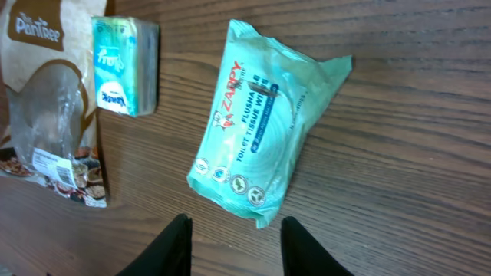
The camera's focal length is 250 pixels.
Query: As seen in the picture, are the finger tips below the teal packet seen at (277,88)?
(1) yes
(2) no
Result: 1
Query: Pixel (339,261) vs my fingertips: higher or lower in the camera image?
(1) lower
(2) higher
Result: 1
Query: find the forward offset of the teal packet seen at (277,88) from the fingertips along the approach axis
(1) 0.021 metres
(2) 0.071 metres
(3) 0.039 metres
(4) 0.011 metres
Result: 2
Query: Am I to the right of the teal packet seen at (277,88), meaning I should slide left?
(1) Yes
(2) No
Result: 2
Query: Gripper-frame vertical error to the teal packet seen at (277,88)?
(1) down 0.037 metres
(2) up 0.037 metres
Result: 2
